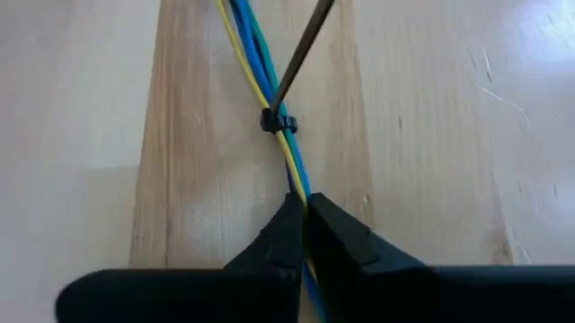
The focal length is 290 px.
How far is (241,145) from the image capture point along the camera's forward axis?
0.092 meters

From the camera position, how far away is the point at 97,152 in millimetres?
94

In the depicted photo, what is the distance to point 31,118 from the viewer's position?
9.8cm

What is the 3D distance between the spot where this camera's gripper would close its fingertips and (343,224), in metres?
0.031

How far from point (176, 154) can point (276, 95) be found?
37 millimetres

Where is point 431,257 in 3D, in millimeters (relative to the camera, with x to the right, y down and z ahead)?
(40, 26, 80)

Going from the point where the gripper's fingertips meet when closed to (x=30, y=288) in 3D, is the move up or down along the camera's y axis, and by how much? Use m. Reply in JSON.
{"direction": "down", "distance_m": 0.020}

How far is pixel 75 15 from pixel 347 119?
104 millimetres

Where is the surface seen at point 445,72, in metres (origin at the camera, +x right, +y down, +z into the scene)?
(0.049, -0.028, 0.089)

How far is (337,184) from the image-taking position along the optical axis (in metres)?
0.086

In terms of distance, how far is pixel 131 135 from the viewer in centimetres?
9.4

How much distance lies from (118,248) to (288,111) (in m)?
0.066

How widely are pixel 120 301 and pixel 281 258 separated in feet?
0.106

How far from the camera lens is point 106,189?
0.091m

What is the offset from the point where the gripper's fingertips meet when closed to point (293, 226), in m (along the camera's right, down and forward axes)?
(-0.009, -0.002, -0.034)

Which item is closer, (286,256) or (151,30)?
(286,256)

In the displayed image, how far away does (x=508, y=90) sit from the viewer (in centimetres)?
8.7

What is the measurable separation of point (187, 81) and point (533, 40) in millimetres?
110

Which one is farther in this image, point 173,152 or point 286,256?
point 173,152

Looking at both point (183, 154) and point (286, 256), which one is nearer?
point (286, 256)

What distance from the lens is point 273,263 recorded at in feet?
0.193

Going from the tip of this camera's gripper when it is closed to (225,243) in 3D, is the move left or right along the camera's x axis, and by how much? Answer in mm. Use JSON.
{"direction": "left", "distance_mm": 28}

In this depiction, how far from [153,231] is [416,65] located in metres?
0.096

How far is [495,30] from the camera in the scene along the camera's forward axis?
0.091 meters

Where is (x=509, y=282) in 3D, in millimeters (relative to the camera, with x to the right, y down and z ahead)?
(27, 15, 35)
